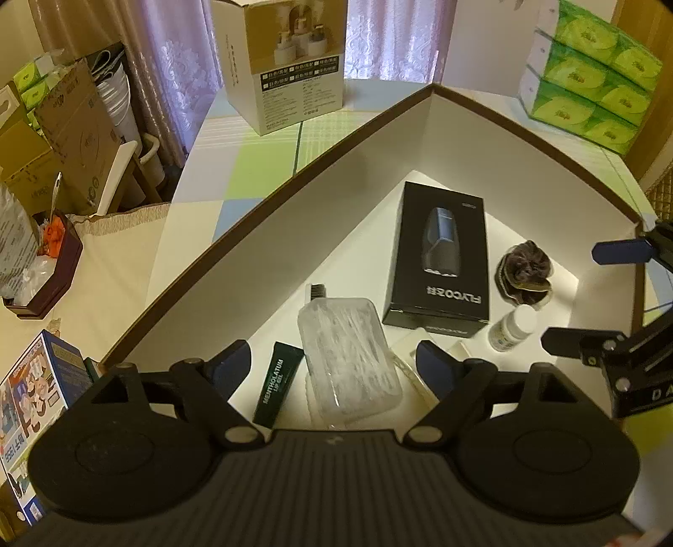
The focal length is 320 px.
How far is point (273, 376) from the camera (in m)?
0.227
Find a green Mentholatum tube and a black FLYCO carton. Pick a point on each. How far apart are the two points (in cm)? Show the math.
Green Mentholatum tube: at (277, 387), depth: about 22.3 cm
Black FLYCO carton: at (441, 260), depth: about 23.6 cm
Gap in the image plane: about 15.9 cm
Depth gap = 23.6 - 22.3 = 1.3 cm
Total distance = sqrt(gap in the image plane^2 + depth gap^2) = sqrt(15.9^2 + 1.3^2) = 16.0 cm
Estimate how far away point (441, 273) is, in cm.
23.1
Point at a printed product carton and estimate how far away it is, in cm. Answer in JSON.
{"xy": [286, 63], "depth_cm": 30.4}
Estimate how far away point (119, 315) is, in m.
0.542
